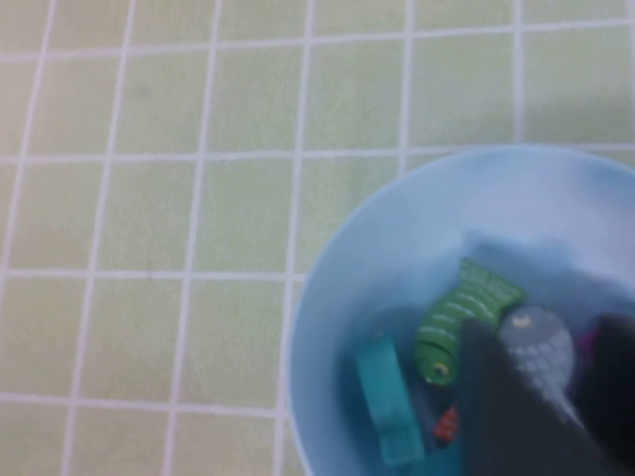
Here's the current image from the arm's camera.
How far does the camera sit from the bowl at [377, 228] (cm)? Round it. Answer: It's roughly 19 cm from the lens.
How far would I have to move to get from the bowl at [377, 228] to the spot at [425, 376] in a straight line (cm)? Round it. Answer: Close to 5 cm.
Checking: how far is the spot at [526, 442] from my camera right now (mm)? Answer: Close to 70 mm.
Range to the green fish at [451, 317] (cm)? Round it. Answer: Close to 19 cm.
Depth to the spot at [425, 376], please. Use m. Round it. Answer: Looks like 0.20 m.
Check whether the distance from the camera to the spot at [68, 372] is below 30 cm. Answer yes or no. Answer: Yes.
